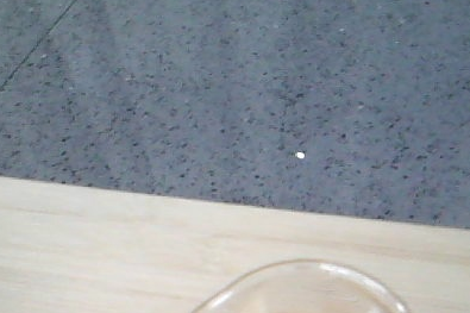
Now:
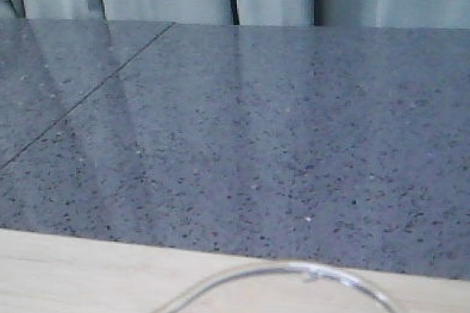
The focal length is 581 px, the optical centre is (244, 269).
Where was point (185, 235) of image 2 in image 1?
[182, 174]
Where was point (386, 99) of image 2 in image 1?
[375, 12]
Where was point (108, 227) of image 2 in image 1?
[107, 167]
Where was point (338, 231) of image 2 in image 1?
[329, 168]
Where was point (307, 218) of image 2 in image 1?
[299, 154]
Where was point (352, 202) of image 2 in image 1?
[342, 136]
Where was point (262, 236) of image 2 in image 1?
[257, 174]
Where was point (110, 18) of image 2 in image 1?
out of view
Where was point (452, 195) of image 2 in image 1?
[437, 127]
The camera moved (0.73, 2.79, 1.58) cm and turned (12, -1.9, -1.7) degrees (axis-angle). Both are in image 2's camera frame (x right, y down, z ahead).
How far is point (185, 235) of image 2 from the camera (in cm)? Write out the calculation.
Same point in image 1: (182, 174)
Lens distortion: small
Without the rotation = (182, 174) rotated by (-12, 1.9, 1.7) degrees = (203, 295)
Shift in y = 295 - 235 = 60 px
Pixels from centre = 295 - 269 = 26 px
Depth = (focal length × move down - pixels from centre × move ahead) / shift = (581 × 2.79 - 26 × 1.58) / 60 = (1620.99 - 41.08) / 60 = 1579.91 / 60 = 26.3 cm
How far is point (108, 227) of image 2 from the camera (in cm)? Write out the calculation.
Same point in image 1: (107, 167)
Lens distortion: small
Without the rotation = (107, 167) rotated by (-12, 1.9, 1.7) degrees = (130, 286)
Shift in y = 286 - 227 = 59 px
Pixels from centre = 286 - 269 = 17 px
Depth = (focal length × move down - pixels from centre × move ahead) / shift = (581 × 2.79 - 17 × 1.58) / 59 = (1620.99 - 26.86) / 59 = 1594.13 / 59 = 27.0 cm
